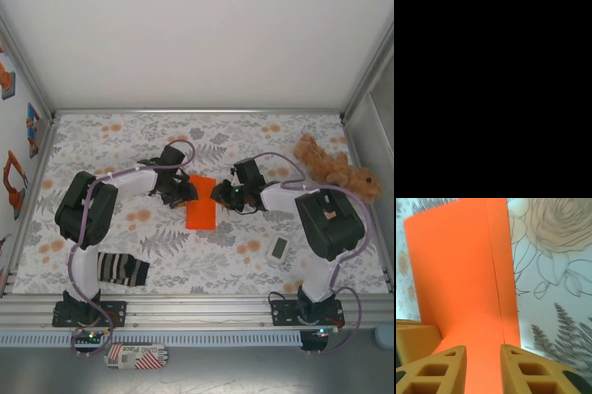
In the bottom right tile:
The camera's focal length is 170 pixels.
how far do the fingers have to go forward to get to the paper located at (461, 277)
Roughly 4.8 cm
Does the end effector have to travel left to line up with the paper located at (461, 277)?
Yes
